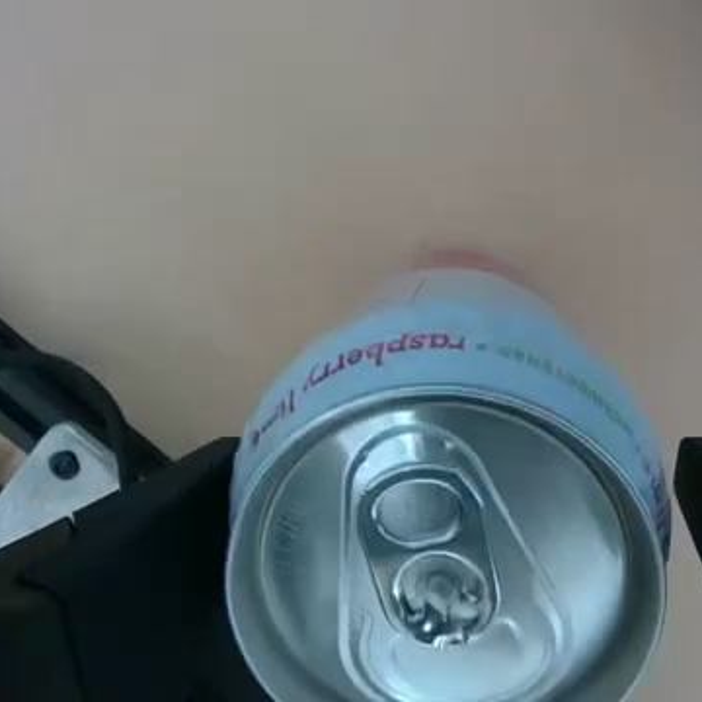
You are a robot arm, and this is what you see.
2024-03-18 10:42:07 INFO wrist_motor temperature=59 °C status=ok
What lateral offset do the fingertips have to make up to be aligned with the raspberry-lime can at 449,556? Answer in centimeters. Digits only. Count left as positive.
+0.4

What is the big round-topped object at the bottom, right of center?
A raspberry lime drink can

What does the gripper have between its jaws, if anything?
A drink can

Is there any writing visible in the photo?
Yes, there is printed writing, including the words "raspberry lime".

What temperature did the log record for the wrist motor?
The log recorded a wrist motor temperature of 59 °C.

